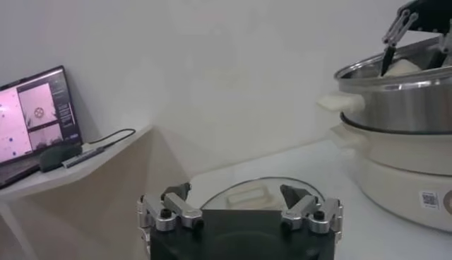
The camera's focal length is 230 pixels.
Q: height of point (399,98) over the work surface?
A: about 19.4 cm
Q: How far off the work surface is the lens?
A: about 29.4 cm
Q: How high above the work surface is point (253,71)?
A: about 25.0 cm
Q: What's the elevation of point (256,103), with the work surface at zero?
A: about 15.9 cm
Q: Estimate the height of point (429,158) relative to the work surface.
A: about 11.6 cm
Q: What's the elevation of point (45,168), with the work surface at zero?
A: about 20.8 cm
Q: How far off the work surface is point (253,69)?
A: about 25.5 cm
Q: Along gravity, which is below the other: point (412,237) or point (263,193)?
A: point (412,237)
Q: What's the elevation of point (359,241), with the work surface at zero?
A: about 0.0 cm
